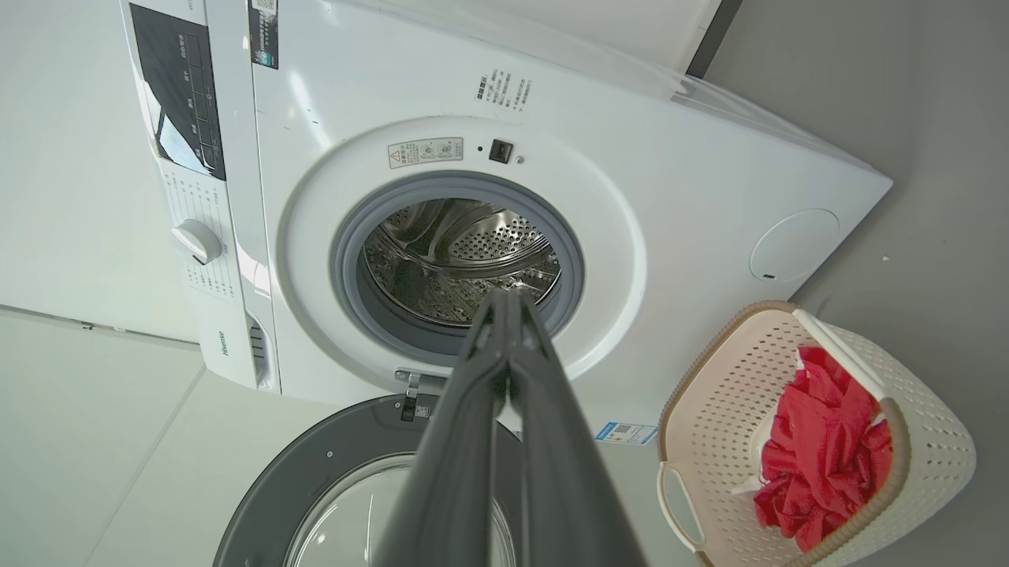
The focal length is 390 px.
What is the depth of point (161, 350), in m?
1.50
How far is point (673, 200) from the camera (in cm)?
44.1
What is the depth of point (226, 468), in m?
1.23
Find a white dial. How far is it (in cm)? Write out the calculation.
Pixel: (197, 239)
Edge pixels: (184, 222), (213, 258)
Apparent size = sqrt((213 - 184)**2 + (258 - 222)**2) = 46 px
Physical size ~ 5.2 cm
Depth = focal length * physical size / apparent size = 390 * 5.2 / 46 = 44.1 cm
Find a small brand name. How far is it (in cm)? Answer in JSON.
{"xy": [223, 343], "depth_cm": 59.8}
